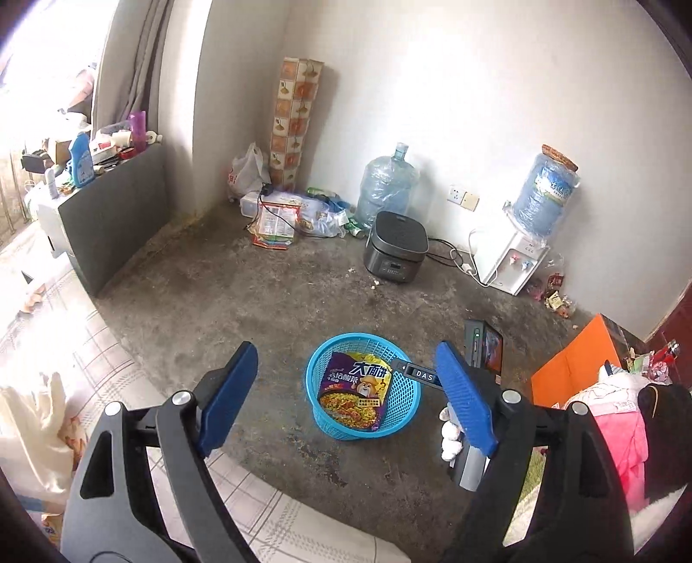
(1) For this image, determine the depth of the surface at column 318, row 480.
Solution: 52.1 cm
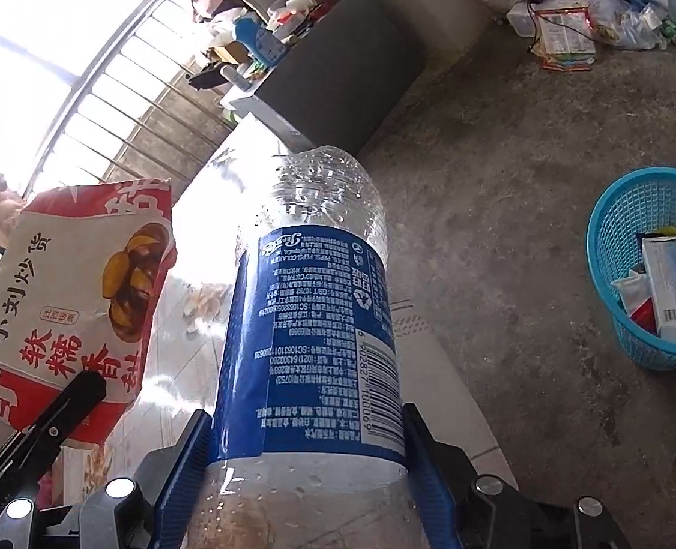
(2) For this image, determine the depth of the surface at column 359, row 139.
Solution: 120.6 cm
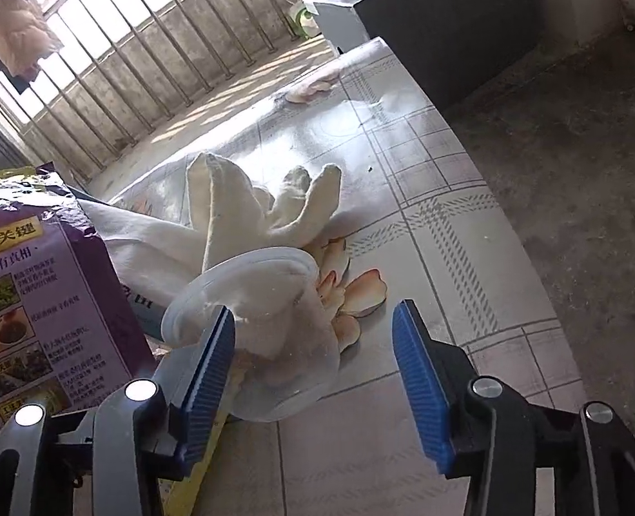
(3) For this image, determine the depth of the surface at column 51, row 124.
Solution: 204.6 cm
